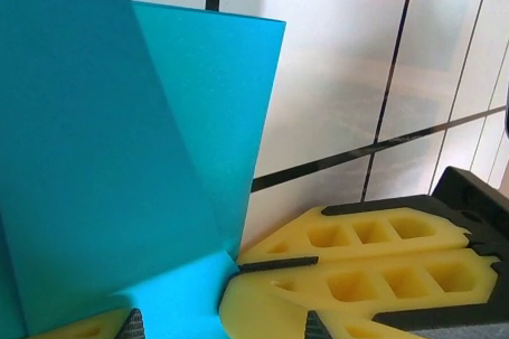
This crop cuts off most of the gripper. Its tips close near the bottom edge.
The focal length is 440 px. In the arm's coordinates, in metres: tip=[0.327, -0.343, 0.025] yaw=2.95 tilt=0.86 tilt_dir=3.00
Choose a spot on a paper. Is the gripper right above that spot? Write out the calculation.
Paper: pixel (64, 154)
Spot straight below the gripper: (182, 303)
Gap right in the image ~ -0.023 m
Gap up in the image ~ 0.044 m
Image right, in the arm's axes = (cos(yaw), sin(yaw)) = (cos(2.95), sin(2.95)) = (-0.982, 0.190)
Image up, in the arm's axes = (-sin(yaw), cos(yaw)) = (-0.190, -0.982)
Move = gap right * image right + gap up * image up = -0.023 * (-0.982, 0.190) + 0.044 * (-0.190, -0.982) = (0.014, -0.048) m
New position = tip + move = (0.327, -0.343) + (0.014, -0.048) = (0.341, -0.391) m
Length of the move = sqrt(0.014**2 + (-0.048)**2) = 0.050 m
Lined up (within 0.02 m)? 0.050 >= 0.02, so no
